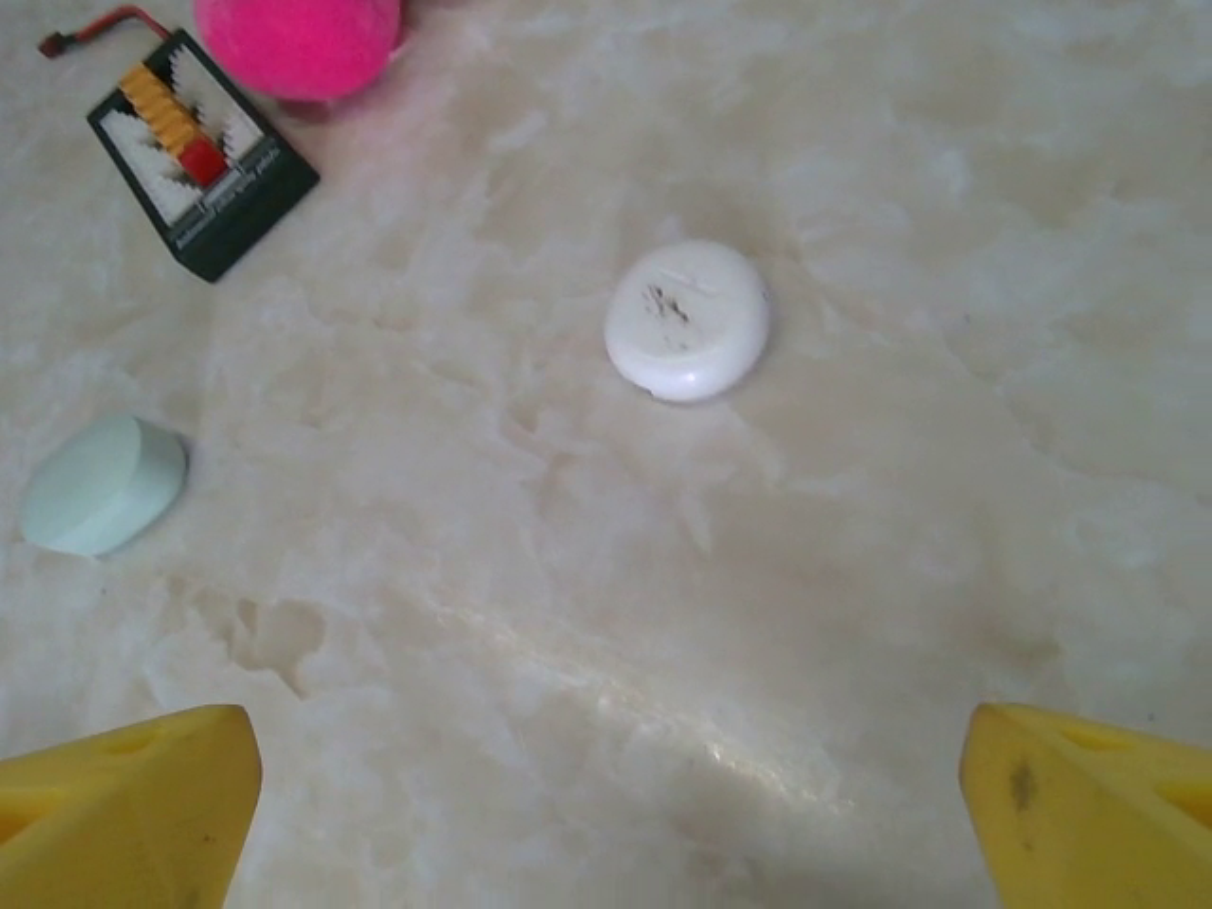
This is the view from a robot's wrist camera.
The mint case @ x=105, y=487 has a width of 0.04 metres.
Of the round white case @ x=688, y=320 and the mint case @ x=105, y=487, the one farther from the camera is the mint case.
